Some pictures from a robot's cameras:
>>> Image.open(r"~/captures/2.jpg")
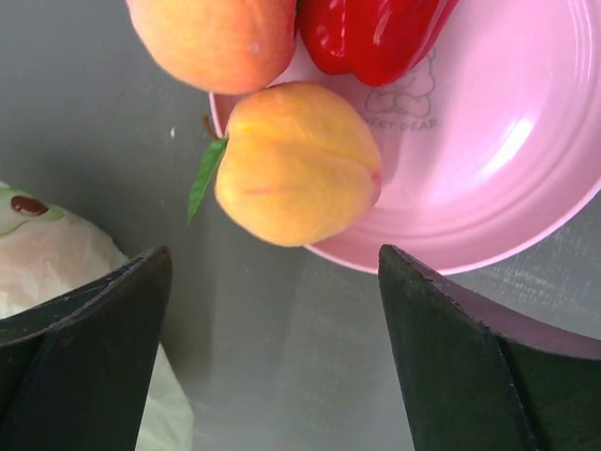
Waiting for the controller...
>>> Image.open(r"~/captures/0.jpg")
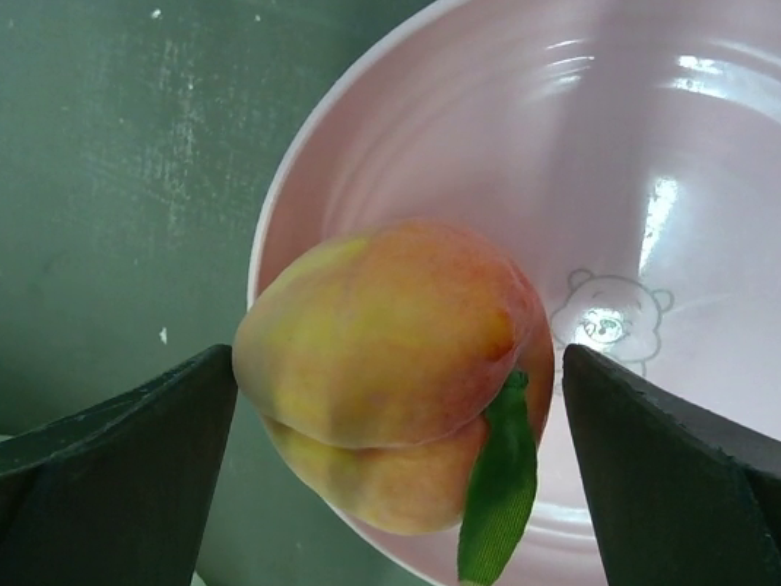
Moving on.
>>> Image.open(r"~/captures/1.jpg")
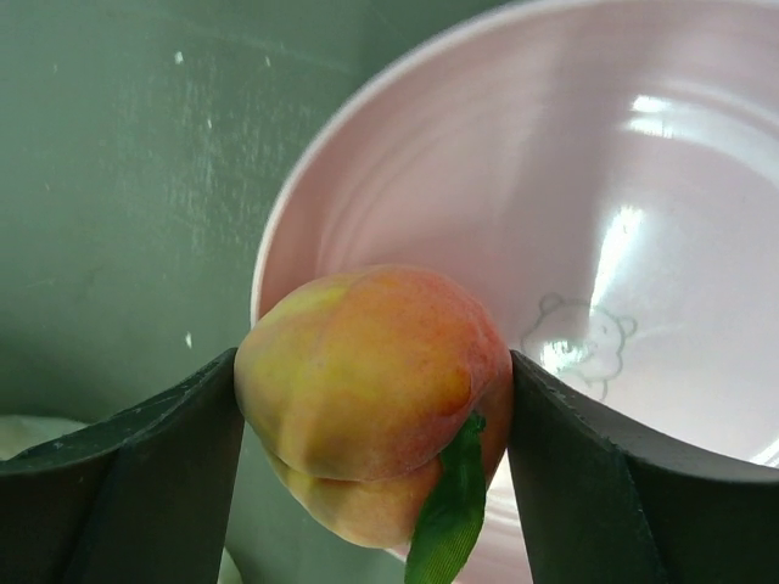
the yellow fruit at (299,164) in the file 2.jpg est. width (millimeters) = 71
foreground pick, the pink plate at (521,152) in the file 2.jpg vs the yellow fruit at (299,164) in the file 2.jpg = yellow fruit
